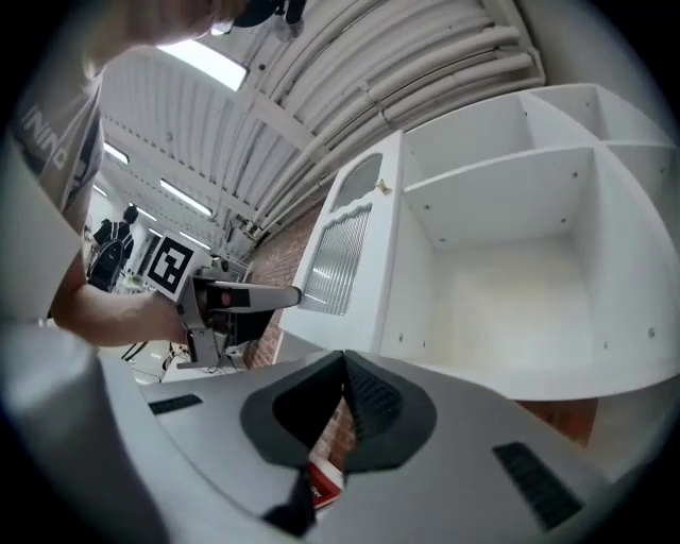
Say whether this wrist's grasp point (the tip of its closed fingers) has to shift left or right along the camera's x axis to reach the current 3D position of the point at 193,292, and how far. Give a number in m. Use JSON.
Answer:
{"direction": "left", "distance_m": 0.148}

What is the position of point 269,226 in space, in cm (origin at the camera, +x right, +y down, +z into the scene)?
(-113.0, -70.2, 229.3)

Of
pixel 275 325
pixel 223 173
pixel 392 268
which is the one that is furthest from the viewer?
pixel 223 173

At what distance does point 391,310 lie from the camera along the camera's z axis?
0.22 meters

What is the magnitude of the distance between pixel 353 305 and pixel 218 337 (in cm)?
18.6

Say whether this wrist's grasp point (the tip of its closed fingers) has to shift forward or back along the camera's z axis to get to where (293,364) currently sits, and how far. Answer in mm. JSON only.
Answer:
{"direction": "back", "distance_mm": 28}

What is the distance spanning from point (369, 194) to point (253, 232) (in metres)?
3.08

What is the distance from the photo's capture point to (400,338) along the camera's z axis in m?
0.23

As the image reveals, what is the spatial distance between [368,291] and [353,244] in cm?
12.9

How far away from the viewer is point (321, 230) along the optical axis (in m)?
0.45

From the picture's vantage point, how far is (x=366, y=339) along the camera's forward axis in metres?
0.20

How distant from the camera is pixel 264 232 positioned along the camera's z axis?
252.4cm

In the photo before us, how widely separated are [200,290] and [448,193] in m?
0.42

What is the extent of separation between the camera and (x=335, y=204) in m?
0.49

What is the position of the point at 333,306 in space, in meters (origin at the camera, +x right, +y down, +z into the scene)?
(-0.017, 0.061, 0.283)

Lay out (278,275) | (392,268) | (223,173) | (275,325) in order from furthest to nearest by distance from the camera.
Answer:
(223,173)
(278,275)
(275,325)
(392,268)

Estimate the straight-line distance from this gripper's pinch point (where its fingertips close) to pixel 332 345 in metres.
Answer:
0.14

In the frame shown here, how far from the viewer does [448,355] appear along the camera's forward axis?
311 millimetres

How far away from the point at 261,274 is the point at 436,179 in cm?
221.7

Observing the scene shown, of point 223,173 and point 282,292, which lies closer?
point 282,292

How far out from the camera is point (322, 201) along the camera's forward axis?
1.58m

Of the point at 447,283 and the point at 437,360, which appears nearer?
the point at 437,360

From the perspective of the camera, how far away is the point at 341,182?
1.739ft

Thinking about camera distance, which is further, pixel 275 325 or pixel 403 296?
pixel 275 325

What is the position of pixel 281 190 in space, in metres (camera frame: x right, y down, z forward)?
(-0.696, -0.922, 1.629)

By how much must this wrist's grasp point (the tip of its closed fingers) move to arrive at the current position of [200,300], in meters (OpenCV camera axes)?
(-0.147, -0.023, 0.032)

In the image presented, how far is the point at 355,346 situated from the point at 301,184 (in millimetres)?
1646
